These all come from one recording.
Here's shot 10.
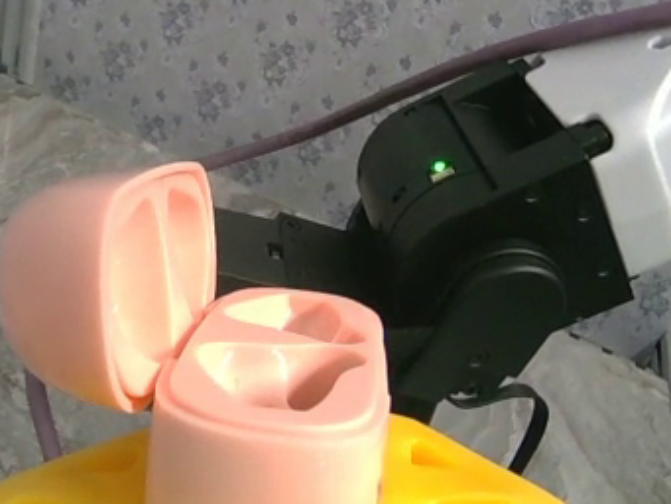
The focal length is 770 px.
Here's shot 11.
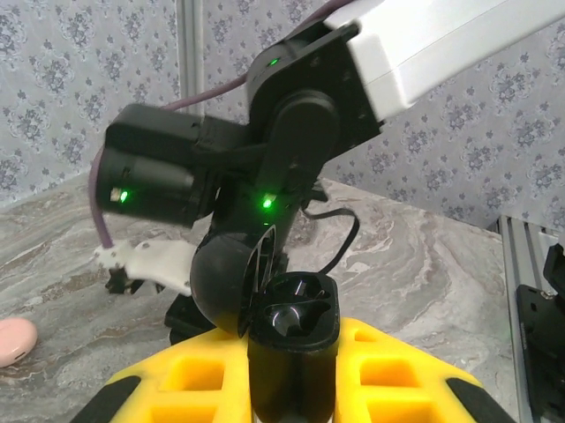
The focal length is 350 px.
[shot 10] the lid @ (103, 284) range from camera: 5.7 cm
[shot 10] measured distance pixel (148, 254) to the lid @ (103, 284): 0.9 cm
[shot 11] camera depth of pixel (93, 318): 37.8 cm
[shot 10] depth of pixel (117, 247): 6.1 cm
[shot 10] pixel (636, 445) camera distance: 60.3 cm
